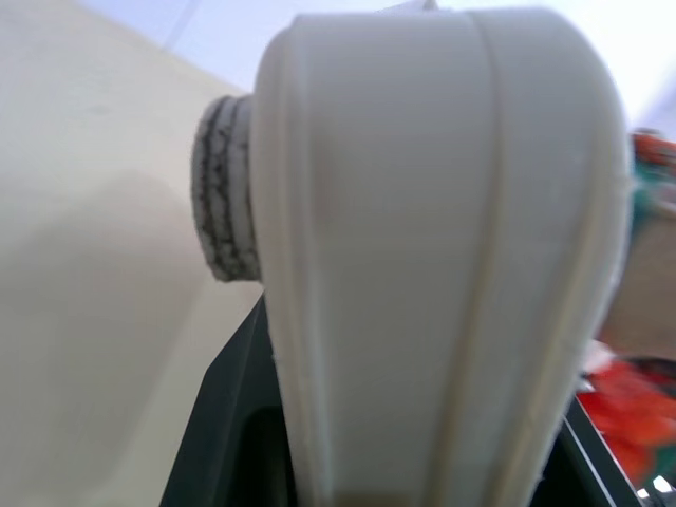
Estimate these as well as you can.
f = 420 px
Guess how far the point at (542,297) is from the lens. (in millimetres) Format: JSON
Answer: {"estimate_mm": 62}
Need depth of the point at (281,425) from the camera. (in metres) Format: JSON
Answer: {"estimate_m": 0.062}
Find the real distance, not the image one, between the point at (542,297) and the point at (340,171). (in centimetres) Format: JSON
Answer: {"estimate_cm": 3.5}
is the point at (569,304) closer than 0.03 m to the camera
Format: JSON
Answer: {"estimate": false}
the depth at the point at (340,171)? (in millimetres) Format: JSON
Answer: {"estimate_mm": 57}
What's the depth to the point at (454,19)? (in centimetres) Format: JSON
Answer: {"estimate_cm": 6.2}
